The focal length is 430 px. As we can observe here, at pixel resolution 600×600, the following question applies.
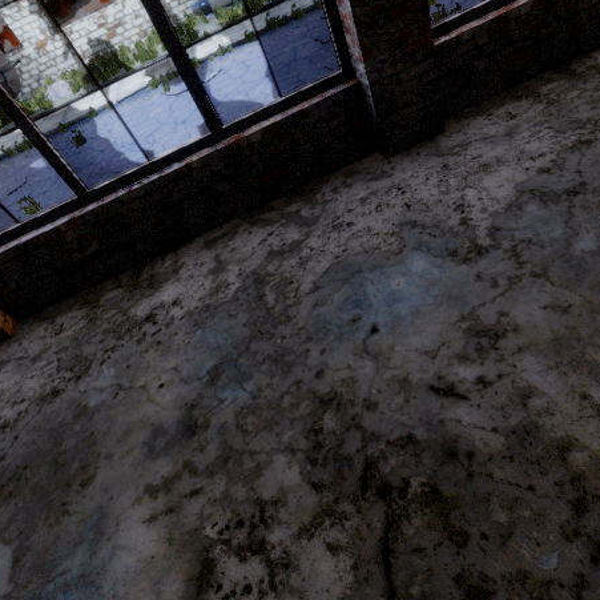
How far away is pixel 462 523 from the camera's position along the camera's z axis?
1871mm

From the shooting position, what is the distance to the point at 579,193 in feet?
9.29

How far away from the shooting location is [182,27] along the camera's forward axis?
1870 cm

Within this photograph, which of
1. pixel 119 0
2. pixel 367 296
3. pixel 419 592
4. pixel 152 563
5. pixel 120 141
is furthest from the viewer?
pixel 119 0

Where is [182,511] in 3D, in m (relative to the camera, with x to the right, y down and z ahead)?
(-0.63, 1.13, 2.37)

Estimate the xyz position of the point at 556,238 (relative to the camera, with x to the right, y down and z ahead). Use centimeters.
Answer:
(164, -39, 266)

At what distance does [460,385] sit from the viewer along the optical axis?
2266 millimetres

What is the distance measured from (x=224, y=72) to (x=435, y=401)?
12196 millimetres

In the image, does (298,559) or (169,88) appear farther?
(169,88)

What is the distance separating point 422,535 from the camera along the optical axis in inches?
74.7

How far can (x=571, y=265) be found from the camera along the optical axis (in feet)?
8.19

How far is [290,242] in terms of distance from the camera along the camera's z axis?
3.59 meters

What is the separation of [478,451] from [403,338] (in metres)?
0.77

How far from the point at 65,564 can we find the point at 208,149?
3.08 metres

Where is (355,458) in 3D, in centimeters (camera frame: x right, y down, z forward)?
(29, 81, 222)

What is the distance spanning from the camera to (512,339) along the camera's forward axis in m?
2.32

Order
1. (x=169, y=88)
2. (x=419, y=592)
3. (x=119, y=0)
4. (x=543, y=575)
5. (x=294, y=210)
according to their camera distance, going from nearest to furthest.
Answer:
(x=543, y=575), (x=419, y=592), (x=294, y=210), (x=169, y=88), (x=119, y=0)

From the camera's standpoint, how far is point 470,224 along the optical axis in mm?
3003

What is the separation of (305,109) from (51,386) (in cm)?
308

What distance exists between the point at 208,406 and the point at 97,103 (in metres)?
15.2

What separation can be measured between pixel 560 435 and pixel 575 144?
7.78 ft

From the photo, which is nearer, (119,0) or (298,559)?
(298,559)

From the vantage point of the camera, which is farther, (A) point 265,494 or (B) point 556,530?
(A) point 265,494
